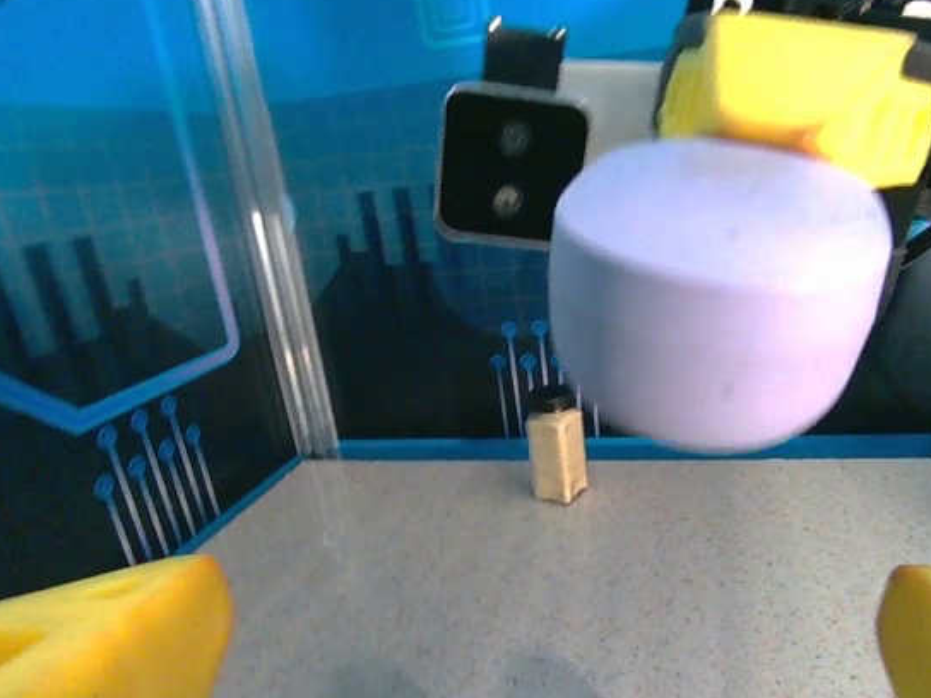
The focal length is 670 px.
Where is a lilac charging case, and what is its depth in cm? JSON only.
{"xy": [719, 267], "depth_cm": 6.5}
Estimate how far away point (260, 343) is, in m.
0.786
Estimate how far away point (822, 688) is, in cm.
38.6
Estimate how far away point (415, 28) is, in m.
0.687
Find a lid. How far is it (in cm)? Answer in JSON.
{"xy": [551, 399], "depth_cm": 60.9}
